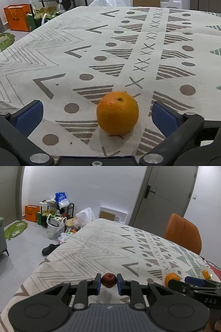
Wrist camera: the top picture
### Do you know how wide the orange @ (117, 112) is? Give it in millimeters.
39 mm

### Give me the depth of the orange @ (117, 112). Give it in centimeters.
16.3 cm

